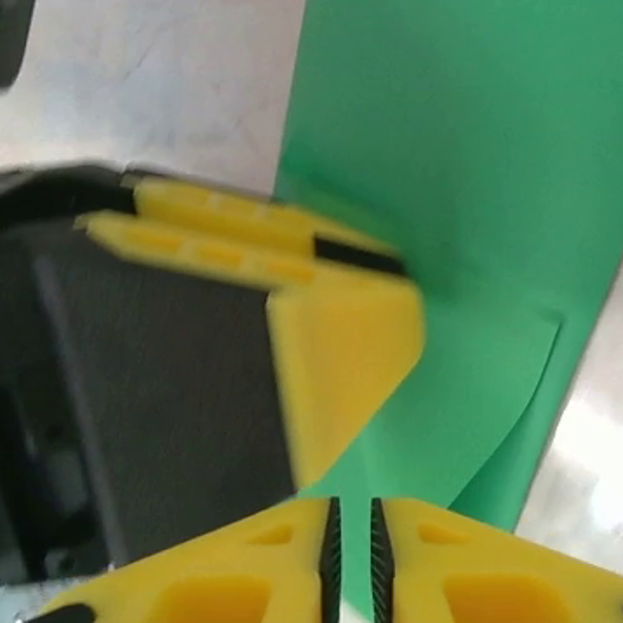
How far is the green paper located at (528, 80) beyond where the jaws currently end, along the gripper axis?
Approx. 6.4 centimetres

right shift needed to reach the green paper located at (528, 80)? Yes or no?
Yes

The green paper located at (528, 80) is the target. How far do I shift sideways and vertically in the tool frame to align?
3.3 centimetres to the right, 4.8 centimetres up

